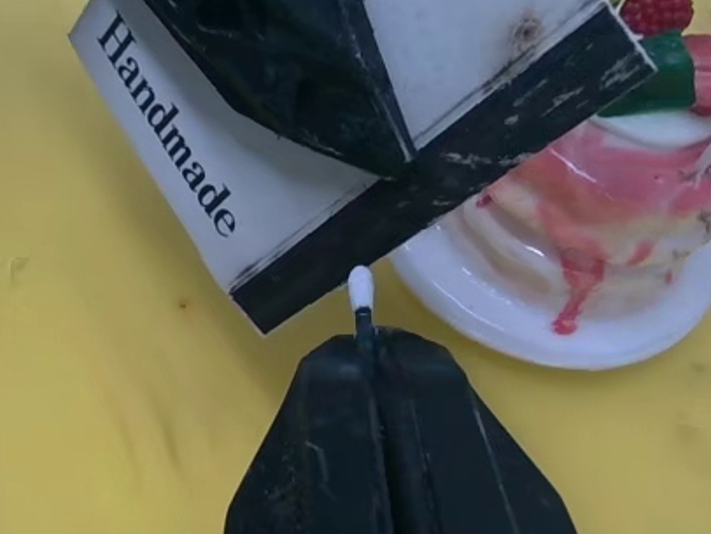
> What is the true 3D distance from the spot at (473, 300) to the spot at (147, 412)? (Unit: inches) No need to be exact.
~4 in.
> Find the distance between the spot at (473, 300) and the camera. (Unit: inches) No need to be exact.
~9 in.
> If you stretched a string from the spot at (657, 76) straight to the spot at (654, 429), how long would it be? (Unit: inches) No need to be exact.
~4 in.
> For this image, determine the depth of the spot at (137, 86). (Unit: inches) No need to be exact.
~6 in.
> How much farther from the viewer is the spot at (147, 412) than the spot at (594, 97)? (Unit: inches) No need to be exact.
~4 in.
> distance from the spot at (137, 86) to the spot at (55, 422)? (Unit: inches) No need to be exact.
~4 in.
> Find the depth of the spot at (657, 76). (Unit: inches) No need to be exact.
~7 in.
